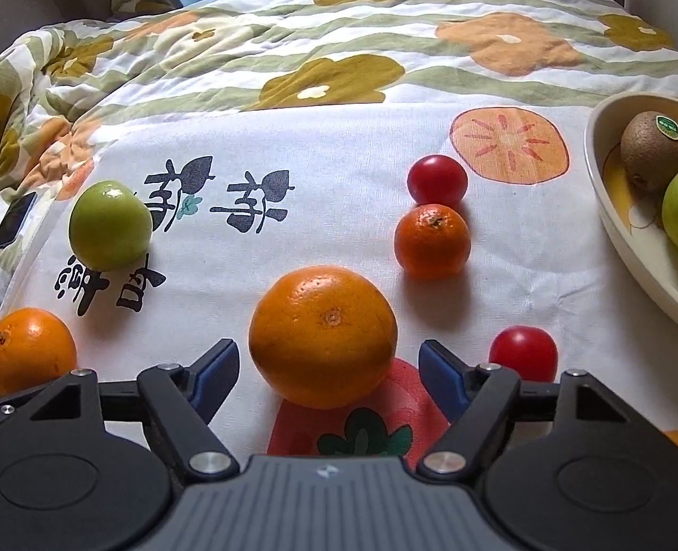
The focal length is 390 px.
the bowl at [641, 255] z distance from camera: 141mm
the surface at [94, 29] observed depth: 980mm
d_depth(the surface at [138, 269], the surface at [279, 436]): 62mm
